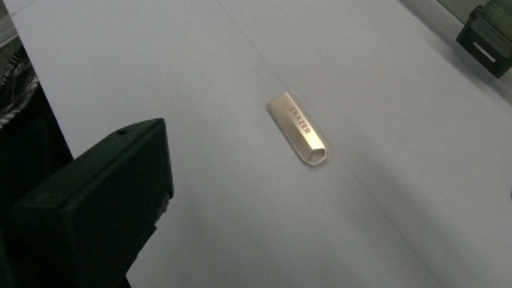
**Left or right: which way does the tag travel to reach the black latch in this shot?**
right

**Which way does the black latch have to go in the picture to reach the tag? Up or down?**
down

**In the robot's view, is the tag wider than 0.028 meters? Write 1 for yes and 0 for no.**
0

